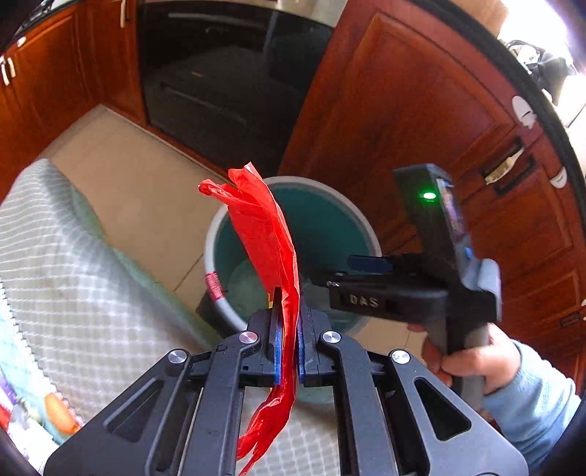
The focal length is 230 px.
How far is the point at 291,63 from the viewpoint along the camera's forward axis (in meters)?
0.317

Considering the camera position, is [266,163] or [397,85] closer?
[397,85]

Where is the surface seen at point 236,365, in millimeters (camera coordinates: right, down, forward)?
(-16, 41, 63)

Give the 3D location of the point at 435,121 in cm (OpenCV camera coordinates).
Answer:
(24.3, -19.0, 27.2)

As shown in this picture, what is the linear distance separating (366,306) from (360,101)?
34.2 cm

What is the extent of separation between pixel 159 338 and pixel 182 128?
0.698 m

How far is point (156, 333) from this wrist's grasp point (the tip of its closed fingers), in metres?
0.116

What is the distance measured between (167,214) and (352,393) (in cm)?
78.1

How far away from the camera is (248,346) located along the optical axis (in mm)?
74

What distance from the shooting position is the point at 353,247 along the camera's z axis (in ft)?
1.128

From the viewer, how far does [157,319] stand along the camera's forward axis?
171 mm

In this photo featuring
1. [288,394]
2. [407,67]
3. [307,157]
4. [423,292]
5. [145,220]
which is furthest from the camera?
[145,220]

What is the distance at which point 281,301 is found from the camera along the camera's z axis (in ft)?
0.331

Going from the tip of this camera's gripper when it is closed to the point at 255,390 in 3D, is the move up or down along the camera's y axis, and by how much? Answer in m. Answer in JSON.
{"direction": "down", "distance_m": 0.099}

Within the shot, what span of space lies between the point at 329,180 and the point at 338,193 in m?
0.197

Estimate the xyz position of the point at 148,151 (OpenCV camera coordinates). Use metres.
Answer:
(-0.573, -0.359, 0.761)

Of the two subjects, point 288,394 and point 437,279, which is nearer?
point 288,394

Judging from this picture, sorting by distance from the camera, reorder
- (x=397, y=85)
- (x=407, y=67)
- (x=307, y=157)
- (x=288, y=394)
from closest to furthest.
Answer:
(x=288, y=394) → (x=407, y=67) → (x=397, y=85) → (x=307, y=157)

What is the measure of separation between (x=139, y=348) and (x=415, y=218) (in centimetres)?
22.2

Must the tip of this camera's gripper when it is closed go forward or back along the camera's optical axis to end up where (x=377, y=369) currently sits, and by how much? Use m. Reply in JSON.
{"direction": "back", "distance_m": 0.064}

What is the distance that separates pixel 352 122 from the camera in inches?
14.33

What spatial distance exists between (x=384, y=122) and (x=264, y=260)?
1.137ft

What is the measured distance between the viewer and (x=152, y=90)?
534mm

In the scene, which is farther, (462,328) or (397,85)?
(397,85)

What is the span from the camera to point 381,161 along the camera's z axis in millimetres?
395

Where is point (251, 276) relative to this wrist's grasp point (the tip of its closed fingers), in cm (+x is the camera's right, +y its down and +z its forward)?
(-7.7, 5.2, 36.6)

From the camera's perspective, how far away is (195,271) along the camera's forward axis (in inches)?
25.57
